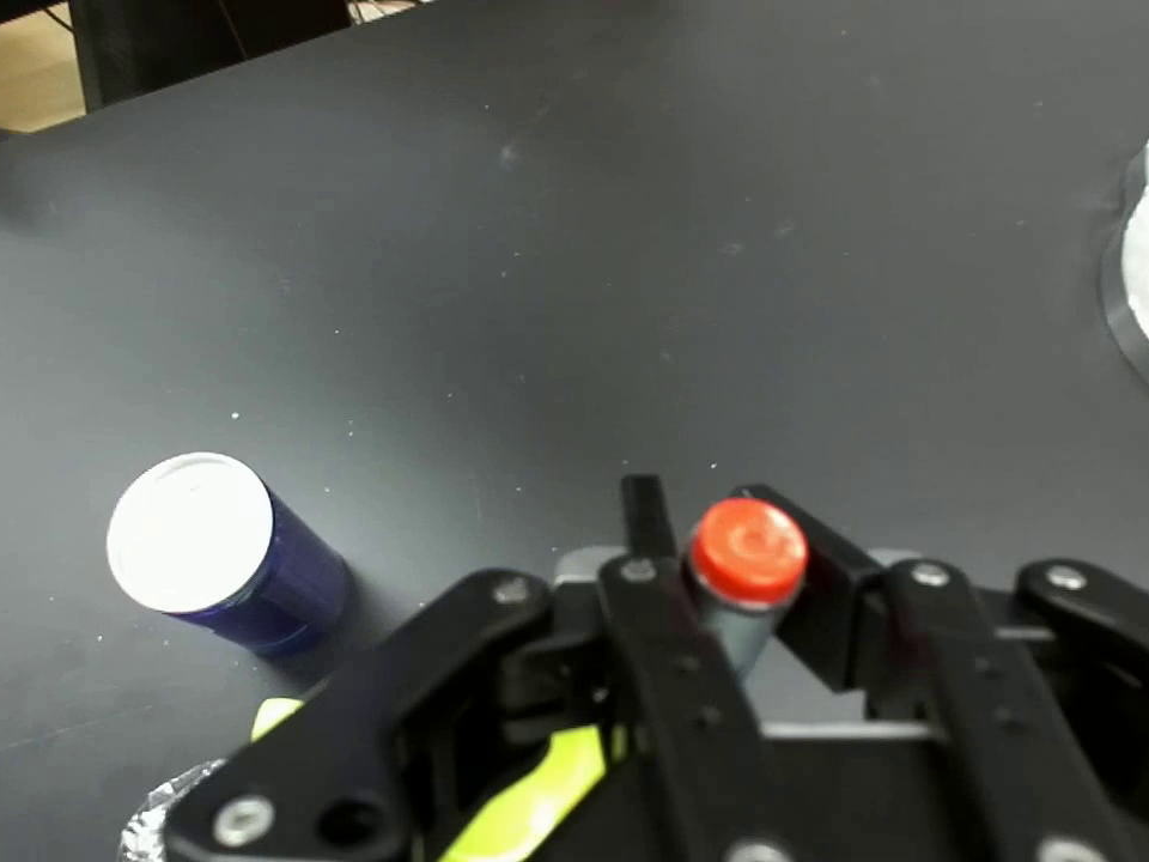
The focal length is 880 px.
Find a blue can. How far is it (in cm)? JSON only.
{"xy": [223, 560], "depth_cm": 27.0}
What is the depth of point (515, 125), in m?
0.460
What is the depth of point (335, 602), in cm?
35.5
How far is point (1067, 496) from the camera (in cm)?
37.6
